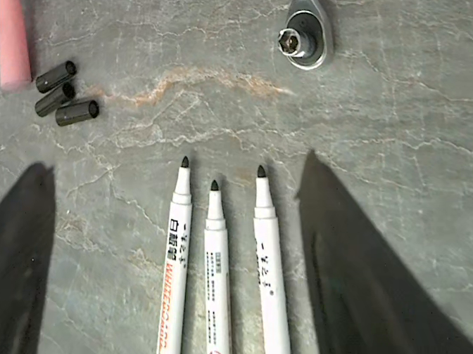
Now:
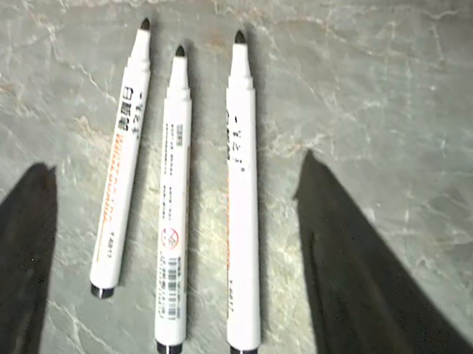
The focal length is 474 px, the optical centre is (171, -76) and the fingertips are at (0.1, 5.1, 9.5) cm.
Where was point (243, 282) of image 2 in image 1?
out of view
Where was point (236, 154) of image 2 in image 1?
[265, 278]
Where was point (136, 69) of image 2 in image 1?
[180, 203]
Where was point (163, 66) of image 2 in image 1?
[202, 199]
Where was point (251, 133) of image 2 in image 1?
[277, 259]
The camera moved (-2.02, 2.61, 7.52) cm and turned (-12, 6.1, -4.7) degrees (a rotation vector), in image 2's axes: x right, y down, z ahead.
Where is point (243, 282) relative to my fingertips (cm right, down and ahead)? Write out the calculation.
Same point in image 1: out of view, so can't triangulate
Depth by eye ≈ 20.5 cm
Right of the camera ≈ 3.1 cm
Down from the camera ≈ 14.5 cm
From the fingertips = (right, down, depth) − fingertips = (3.1, 14.5, 20.5) − (0.1, 5.1, 9.5) = (3.0, 9.4, 11.0) cm
Is that point where the fingertips would close? no
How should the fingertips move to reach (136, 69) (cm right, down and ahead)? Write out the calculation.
Same point in image 1: (180, 203)
Lens distortion: small
With the camera's turn undone = (180, 203) rotated by (12, -6.1, 4.7) degrees = (114, 81)
Parallax in x = 114 − 136 = -22 px
Pixels from centre = 114 − 171 = -57 px
Depth = (focal length × move right − pixels from centre × move ahead) / parallax = (474 × (-2.02) − (-57) × 7.52) / (-22) = (-957.48 − (-428.64)) / (-22) = -528.84 / (-22) = 24.0 cm
Right of the camera ≈ -1.7 cm
Down from the camera ≈ 6.9 cm
From the fingertips = (right, down, depth) − fingertips = (-1.7, 6.9, 24.0) − (0.1, 5.1, 9.5) = (-1.8, 1.8, 14.5) cm
Is that point where the fingertips would close? no
